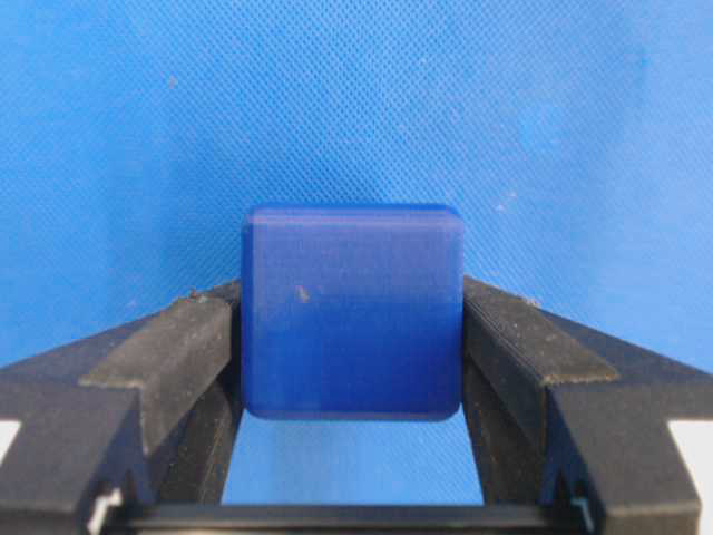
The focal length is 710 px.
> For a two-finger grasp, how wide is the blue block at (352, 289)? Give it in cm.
4.1 centimetres
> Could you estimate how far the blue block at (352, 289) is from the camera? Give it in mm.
131 millimetres
